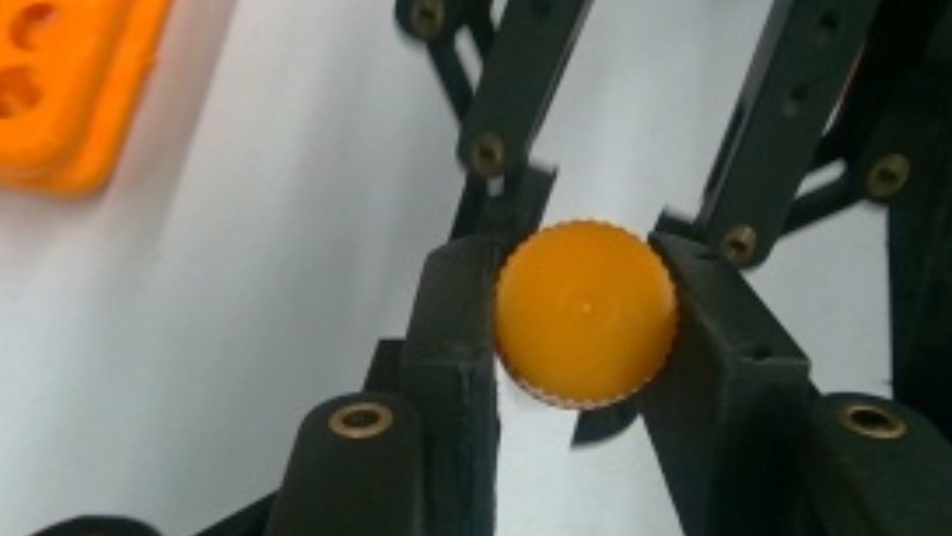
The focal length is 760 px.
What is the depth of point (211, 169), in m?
0.27
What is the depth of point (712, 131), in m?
0.29
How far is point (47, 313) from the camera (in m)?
0.25
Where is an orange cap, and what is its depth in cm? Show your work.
Pixel: (586, 292)
Edge pixels: (584, 222), (584, 408)
Size in pixels = 408 - 222 = 186 px
Physical size ≈ 2.2 cm
Distance = focal length · physical size / size in pixels = 760 · 2.2 / 186 = 9.0 cm
